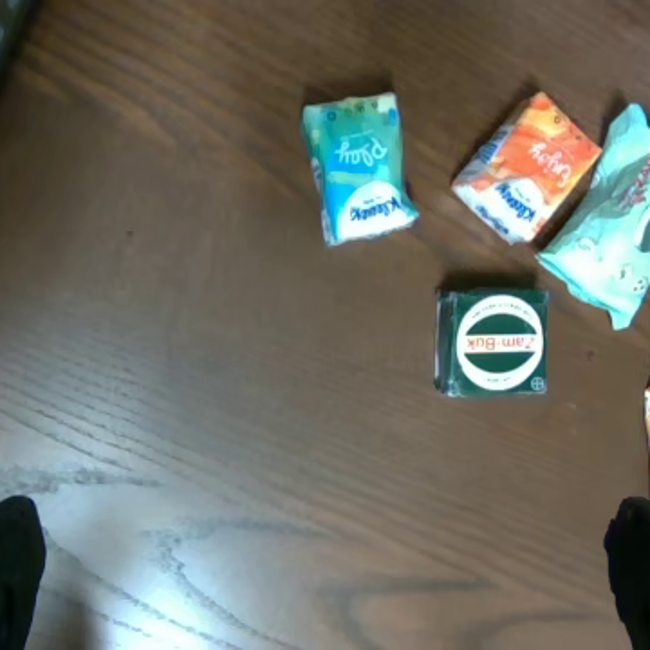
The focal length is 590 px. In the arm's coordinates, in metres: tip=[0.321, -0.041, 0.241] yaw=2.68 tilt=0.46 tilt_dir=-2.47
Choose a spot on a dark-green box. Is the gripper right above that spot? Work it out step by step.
Dark-green box: pixel (490, 318)
Where the gripper would land: (229, 365)
Error right in the picture: about 0.148 m
Error up in the picture: about 0.029 m
Picture right, in the arm's axes = (cos(yaw), sin(yaw)) = (cos(2.68), sin(2.68)) = (-0.895, 0.445)
Picture up, in the arm's axes = (-sin(yaw), cos(yaw)) = (-0.445, -0.895)
Move = error right * picture right + error up * picture up = 0.148 * (-0.895, 0.445) + 0.029 * (-0.445, -0.895) = (-0.145, 0.040) m
Goal = tip + move = (0.321, -0.041) + (-0.145, 0.040) = (0.176, -0.001) m
Distance to move = sqrt((-0.145)^2 + 0.040^2) = 0.150 m
Lined up (within 0.02 m)? 0.150 >= 0.02, so no
